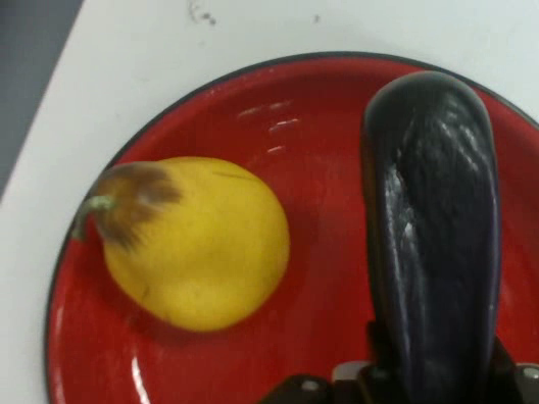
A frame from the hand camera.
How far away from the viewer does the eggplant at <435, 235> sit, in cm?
14.7cm
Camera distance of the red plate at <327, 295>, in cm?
28.8cm
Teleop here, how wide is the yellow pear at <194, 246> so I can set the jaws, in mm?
73mm
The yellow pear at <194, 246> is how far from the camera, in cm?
22.7cm
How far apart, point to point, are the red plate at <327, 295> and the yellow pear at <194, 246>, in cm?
8.1cm
